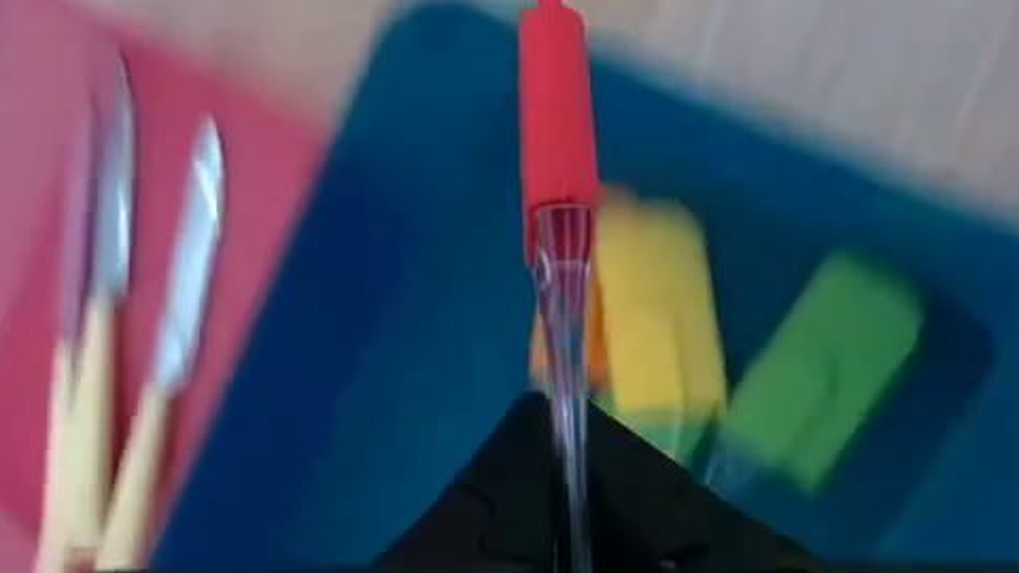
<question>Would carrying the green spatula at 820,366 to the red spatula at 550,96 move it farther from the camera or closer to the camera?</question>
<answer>closer</answer>
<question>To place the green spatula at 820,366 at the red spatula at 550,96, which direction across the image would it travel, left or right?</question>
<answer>left</answer>
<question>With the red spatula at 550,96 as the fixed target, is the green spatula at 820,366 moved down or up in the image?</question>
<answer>up</answer>
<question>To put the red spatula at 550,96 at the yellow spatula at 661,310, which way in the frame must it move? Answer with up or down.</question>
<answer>down</answer>
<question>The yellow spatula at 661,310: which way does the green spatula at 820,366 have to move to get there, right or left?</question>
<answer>left</answer>
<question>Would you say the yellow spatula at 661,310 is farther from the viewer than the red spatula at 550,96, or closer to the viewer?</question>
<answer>farther</answer>
